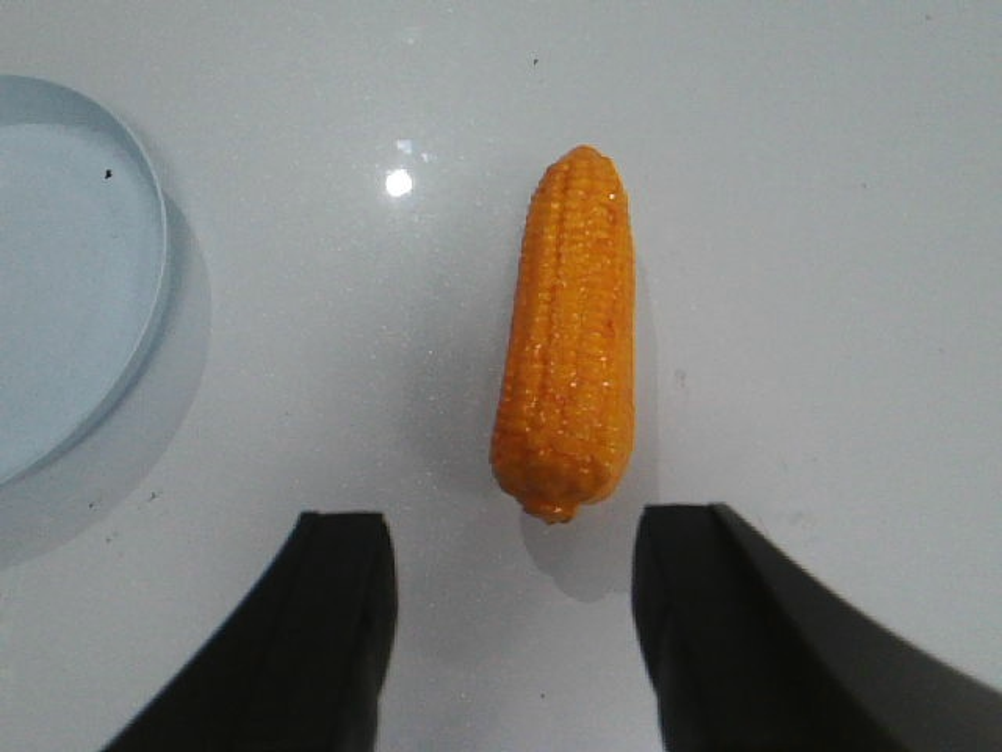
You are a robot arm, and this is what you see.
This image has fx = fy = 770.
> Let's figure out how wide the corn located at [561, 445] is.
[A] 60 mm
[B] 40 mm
B
